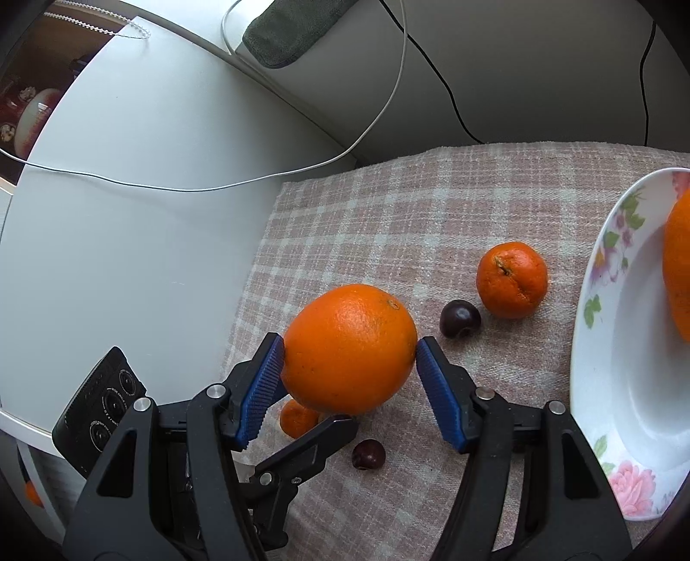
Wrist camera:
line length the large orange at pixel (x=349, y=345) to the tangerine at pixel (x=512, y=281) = 8.4 cm
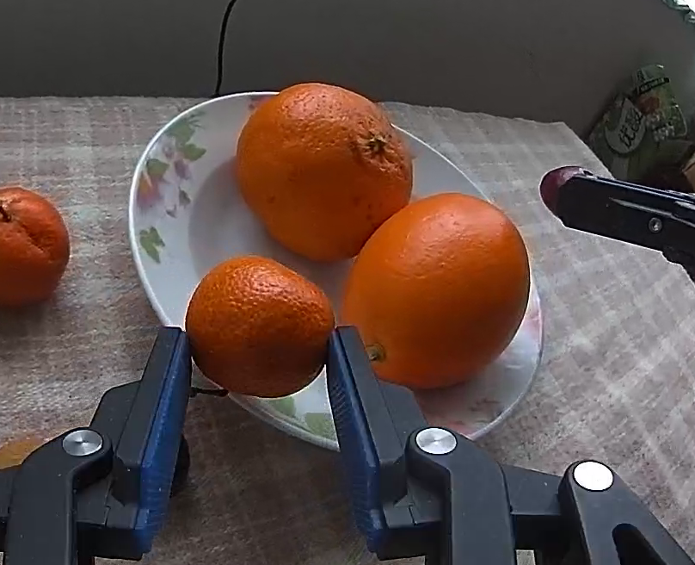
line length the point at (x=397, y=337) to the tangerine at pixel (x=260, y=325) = 6.5 cm
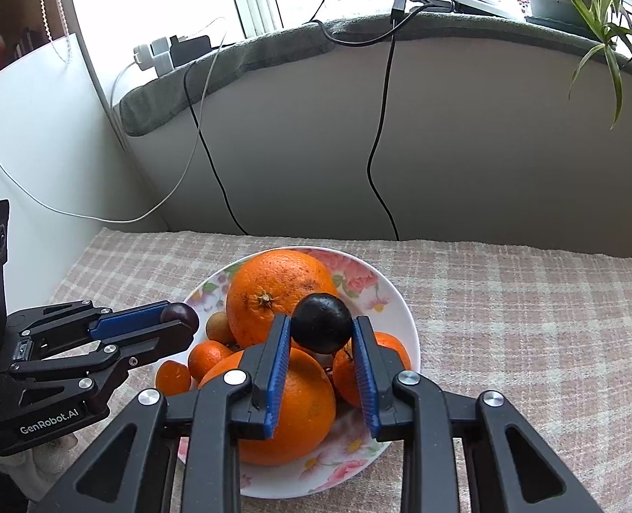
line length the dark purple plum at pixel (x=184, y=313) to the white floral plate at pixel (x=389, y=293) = 12.7 cm
